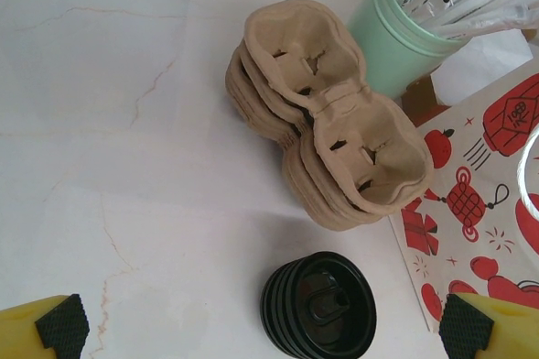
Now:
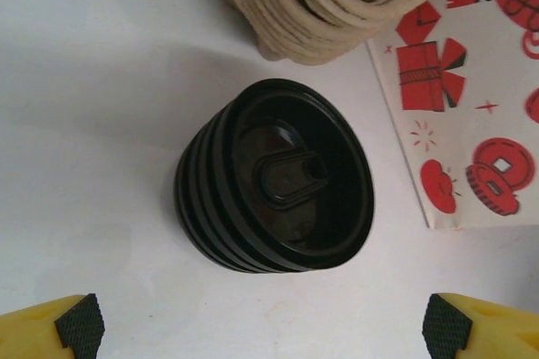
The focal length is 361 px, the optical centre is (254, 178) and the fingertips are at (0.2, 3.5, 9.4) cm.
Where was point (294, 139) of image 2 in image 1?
[331, 281]
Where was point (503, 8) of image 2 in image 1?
[451, 209]
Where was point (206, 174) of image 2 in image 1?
[281, 298]
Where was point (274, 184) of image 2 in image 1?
[316, 310]
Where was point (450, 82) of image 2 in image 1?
[431, 240]
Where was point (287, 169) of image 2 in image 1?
[325, 300]
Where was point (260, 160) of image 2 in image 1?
[310, 294]
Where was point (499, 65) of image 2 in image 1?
[454, 239]
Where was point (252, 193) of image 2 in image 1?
[303, 314]
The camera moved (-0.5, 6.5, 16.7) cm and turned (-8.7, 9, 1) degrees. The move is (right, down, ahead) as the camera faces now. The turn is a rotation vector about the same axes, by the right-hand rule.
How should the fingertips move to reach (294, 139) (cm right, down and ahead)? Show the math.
Same point in image 1: (331, 281)
Lens distortion: small
Without the rotation = (331, 281) rotated by (8.7, -9, -1) degrees = (273, 221)
Shift in y = 221 - 139 = 82 px
Pixels from centre = 221 - 178 = 43 px
Depth = (focal length * move down - pixels from centre * move ahead) / shift = (361 * 6.5 - 43 * 16.7) / 82 = (2346.5 - 718.1) / 82 = 1628.4 / 82 = 19.9 cm
Right of the camera = (x - centre x) * depth / focal length = (294 - 254) * 19.9 / 361 = 2.2 cm
Down from the camera = (y - centre y) * depth / focal length = (139 - 178) * 19.9 / 361 = -2.1 cm
From the fingertips = (right, down, depth) - fingertips = (2.2, -2.1, 19.9) - (0.2, 3.5, 9.4) = (2.0, -5.6, 10.5) cm
Between the fingers? no
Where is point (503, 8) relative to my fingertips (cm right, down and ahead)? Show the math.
Same point in image 1: (451, 209)
Lens distortion: small
Without the rotation = (451, 209) rotated by (8.7, -9, -1) degrees = (383, 151)
Shift in y = 151 - 8 = 143 px
Pixels from centre = 151 - 178 = -27 px
Depth = (focal length * move down - pixels from centre * move ahead) / shift = (361 * 6.5 - (-27) * 16.7) / 143 = (2346.5 - (-450.9)) / 143 = 2797.4 / 143 = 19.6 cm
Right of the camera ~ 13.7 cm
Down from the camera ~ -9.3 cm
From the fingertips = (right, down, depth) - fingertips = (13.7, -9.3, 19.6) - (0.2, 3.5, 9.4) = (13.5, -12.8, 10.2) cm
Between the fingers? no
